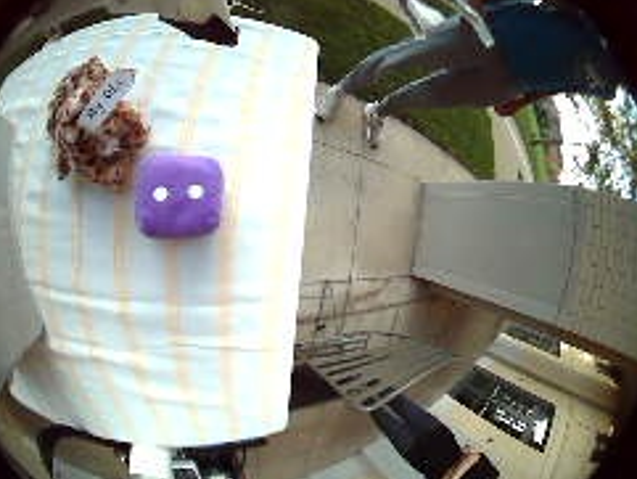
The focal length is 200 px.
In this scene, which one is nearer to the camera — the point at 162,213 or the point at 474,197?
the point at 162,213

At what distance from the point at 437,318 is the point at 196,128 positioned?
8.478 ft

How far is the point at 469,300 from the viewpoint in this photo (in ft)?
4.265

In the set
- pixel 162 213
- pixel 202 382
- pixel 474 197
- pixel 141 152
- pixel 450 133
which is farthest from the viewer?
pixel 450 133

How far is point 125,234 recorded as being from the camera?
0.158m

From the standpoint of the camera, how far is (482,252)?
1.133m

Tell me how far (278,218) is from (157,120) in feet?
0.624

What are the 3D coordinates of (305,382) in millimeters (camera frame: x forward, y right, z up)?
(671, -42, -552)

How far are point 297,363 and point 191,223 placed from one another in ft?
2.235

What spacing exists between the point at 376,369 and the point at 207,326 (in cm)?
45.2

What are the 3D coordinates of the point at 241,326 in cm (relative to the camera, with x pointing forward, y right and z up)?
(23.8, -9.9, -11.5)

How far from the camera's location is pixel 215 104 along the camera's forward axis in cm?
18.9

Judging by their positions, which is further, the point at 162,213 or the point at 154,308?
the point at 154,308

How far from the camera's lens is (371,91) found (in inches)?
44.82

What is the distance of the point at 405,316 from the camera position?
167.5 cm

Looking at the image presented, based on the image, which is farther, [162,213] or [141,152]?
[141,152]

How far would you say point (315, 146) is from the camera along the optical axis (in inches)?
41.62

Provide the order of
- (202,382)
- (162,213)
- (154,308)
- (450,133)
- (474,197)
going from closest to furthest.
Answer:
(162,213) < (154,308) < (202,382) < (474,197) < (450,133)

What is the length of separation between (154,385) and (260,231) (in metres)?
0.271

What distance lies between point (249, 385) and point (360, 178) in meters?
1.218

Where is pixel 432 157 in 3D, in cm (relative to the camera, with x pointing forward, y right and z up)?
(160.4, 103.9, 73.4)

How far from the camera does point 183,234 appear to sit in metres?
0.136

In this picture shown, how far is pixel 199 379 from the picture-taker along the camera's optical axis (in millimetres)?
213
